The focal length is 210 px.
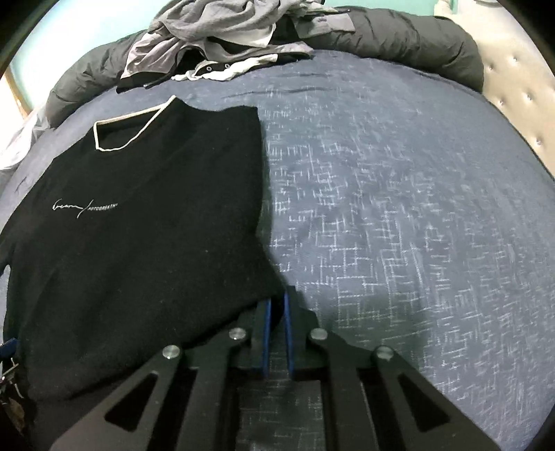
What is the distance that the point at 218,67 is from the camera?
33.3 centimetres

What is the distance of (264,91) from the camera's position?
268 millimetres

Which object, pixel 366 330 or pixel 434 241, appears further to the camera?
pixel 434 241

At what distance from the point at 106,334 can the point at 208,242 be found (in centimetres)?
10.0

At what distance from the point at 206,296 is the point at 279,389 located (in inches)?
2.68

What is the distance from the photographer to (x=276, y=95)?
0.26 meters

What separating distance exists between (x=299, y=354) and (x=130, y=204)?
0.17 metres

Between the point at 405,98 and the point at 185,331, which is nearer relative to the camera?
the point at 185,331

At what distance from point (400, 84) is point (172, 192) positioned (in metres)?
0.47

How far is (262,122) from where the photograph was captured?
8.58 inches

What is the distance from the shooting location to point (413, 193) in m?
0.16

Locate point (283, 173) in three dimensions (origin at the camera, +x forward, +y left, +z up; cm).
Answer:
(17.4, -0.5, 5.4)

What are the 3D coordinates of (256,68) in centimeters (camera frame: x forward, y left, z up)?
(33.9, 4.3, 35.2)

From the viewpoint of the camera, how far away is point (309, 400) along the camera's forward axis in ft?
0.31

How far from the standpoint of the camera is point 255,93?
26.7cm

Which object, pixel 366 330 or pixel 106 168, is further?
pixel 106 168

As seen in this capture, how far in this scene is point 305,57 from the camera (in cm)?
37.5

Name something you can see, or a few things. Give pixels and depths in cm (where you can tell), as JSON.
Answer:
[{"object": "blue-grey patterned bedspread", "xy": [381, 207], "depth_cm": 15.2}, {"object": "tufted headboard", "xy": [513, 86]}, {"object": "dark rolled duvet", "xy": [398, 37]}, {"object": "sweater", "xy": [138, 243], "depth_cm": 13.2}]
